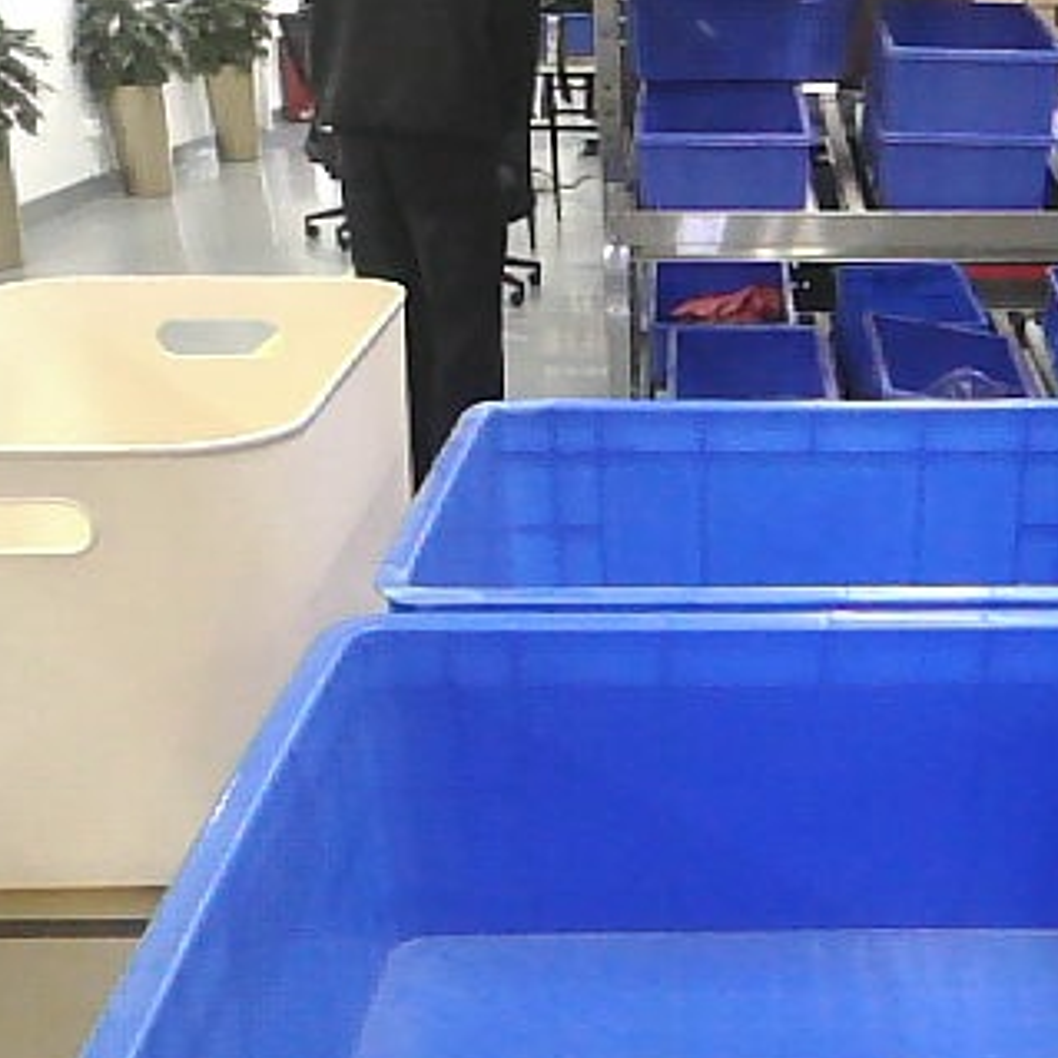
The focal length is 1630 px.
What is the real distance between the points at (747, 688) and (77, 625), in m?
0.310
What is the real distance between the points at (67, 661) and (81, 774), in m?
0.060
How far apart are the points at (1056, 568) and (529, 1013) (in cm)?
50.4
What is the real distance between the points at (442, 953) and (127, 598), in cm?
21.4
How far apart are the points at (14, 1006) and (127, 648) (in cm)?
21.9
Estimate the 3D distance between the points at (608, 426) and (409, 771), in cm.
36.2
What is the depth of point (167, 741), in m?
0.770
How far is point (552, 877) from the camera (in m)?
0.743
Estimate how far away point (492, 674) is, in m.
0.697
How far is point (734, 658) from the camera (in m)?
0.701
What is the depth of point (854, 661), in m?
0.700
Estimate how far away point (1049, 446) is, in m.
1.017
